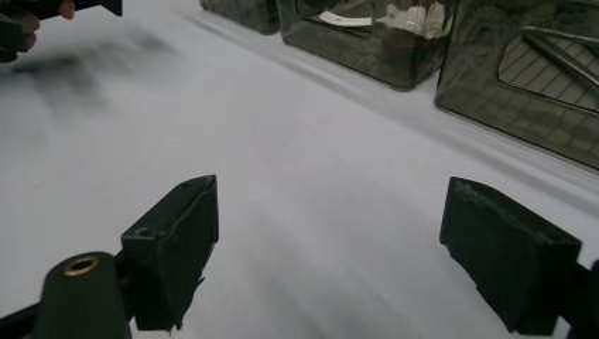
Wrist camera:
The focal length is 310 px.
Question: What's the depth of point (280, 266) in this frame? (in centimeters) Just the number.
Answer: 14.0

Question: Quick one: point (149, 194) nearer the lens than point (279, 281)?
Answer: no

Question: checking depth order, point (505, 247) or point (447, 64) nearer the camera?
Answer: point (505, 247)

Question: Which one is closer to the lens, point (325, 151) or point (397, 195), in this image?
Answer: point (397, 195)

